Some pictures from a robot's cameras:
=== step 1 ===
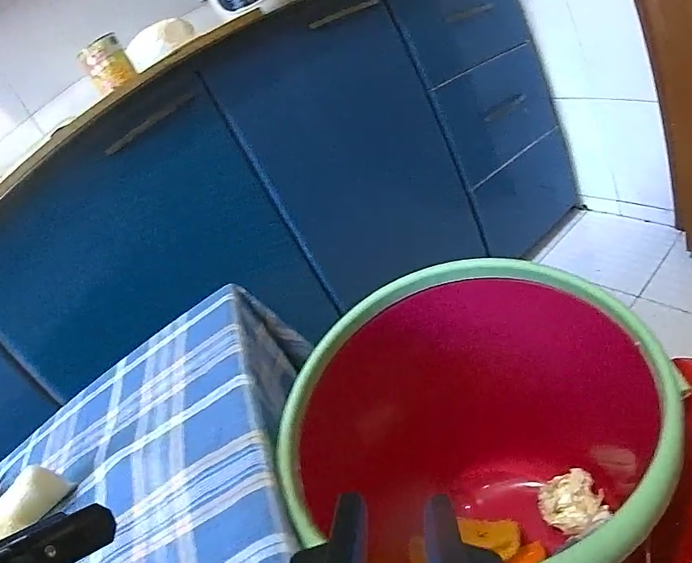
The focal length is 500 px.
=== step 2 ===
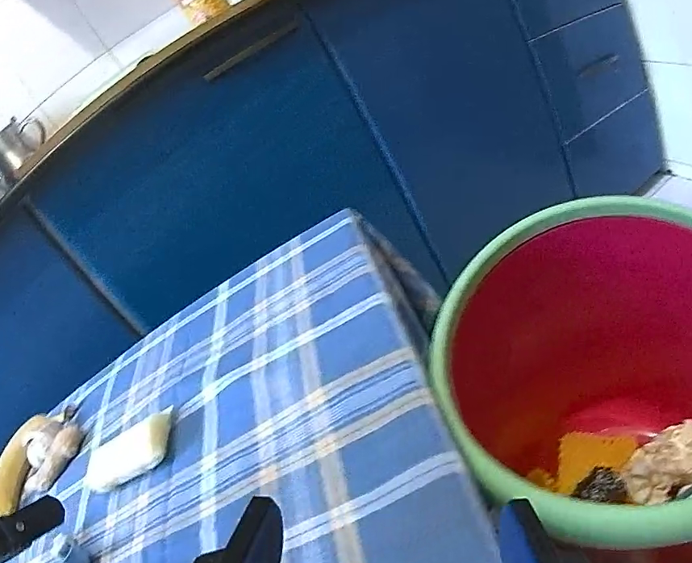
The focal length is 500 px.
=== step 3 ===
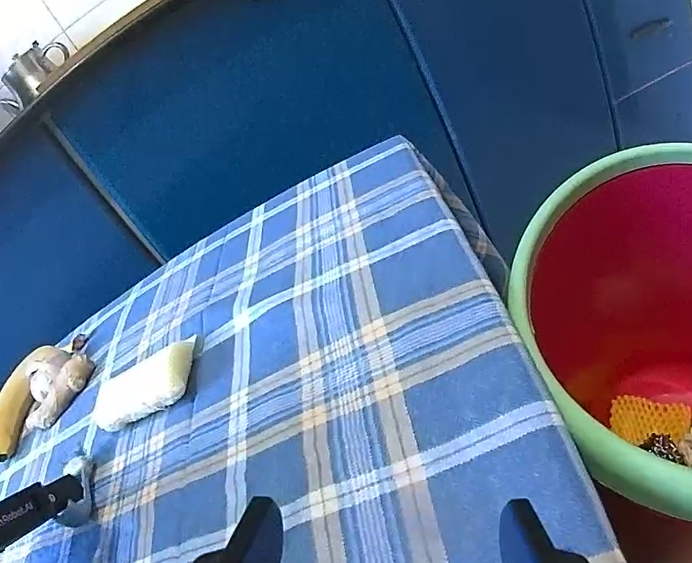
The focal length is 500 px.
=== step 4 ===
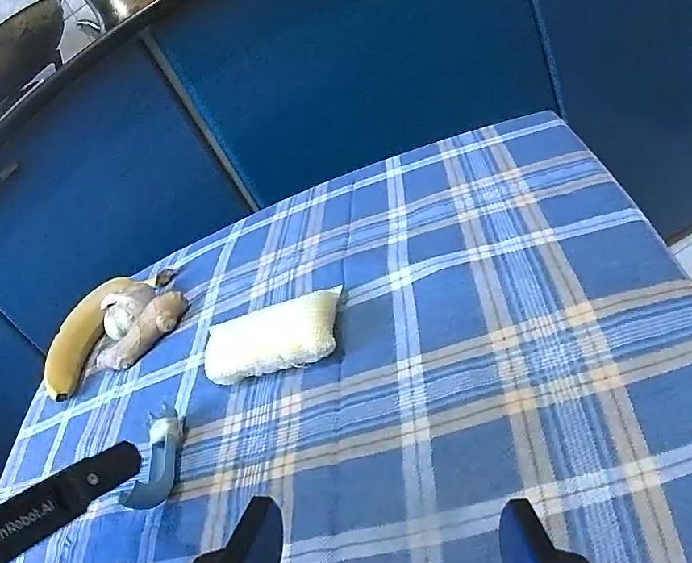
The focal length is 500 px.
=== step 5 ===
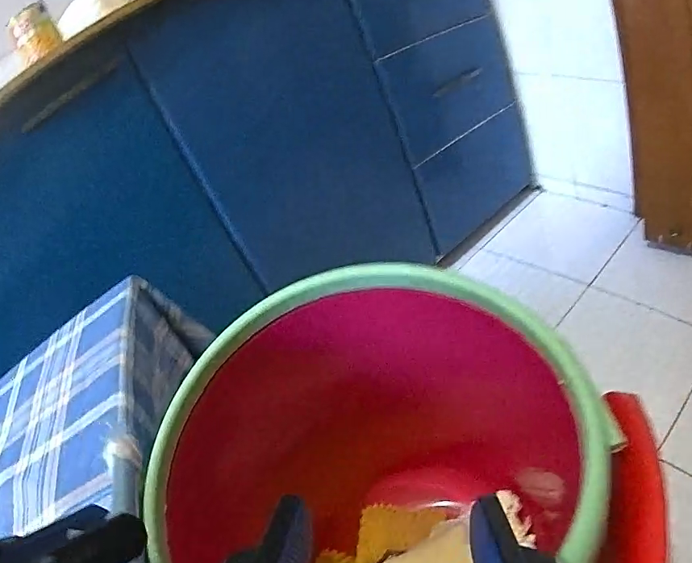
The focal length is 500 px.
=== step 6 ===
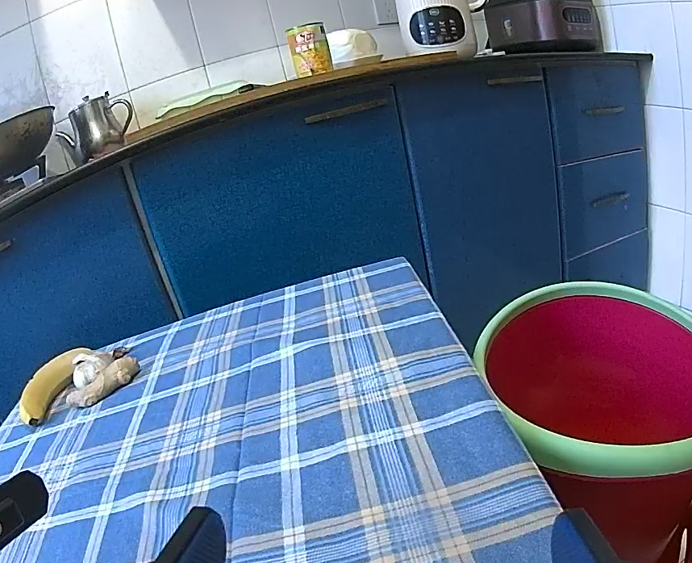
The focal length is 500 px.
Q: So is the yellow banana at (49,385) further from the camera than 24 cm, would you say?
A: Yes
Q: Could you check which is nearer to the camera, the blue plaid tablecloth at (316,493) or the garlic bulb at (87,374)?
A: The blue plaid tablecloth is nearer.
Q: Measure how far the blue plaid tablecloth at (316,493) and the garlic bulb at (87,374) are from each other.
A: 35.6 cm or so.
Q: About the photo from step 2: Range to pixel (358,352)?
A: Looks like 31.0 cm.
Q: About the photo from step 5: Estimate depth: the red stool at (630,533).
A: Roughly 17.5 cm from the viewpoint.
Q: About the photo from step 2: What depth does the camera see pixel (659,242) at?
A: About 31.1 cm.
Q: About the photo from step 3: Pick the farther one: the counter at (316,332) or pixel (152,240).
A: Farther: pixel (152,240)
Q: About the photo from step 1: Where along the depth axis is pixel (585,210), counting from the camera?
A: The camera is 128.8 cm from pixel (585,210).
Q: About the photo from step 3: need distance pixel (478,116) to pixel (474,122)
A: About 1.3 cm apart.
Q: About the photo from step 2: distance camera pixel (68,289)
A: Somewhere near 63.1 cm.
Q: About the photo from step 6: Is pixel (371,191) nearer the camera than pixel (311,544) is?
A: No
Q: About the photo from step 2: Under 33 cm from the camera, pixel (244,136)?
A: No
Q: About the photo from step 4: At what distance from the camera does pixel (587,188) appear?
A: It's roughly 28.9 cm from the lens.
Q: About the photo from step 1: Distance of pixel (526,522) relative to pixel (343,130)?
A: Best guess: 68.4 cm.
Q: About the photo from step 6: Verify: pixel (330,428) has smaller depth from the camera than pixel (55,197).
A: Yes
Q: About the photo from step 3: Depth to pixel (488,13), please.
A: It's about 69.5 cm away.
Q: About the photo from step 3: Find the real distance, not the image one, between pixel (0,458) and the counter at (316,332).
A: Somewhere around 36.8 cm.
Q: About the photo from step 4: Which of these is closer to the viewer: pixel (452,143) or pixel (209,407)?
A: Pixel (209,407) is closest.
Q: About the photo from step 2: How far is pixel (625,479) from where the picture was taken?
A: It's about 34.4 cm away.
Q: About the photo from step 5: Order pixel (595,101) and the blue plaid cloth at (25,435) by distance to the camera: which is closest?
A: the blue plaid cloth at (25,435)
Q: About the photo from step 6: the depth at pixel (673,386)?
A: It's roughly 41.8 cm from the lens.
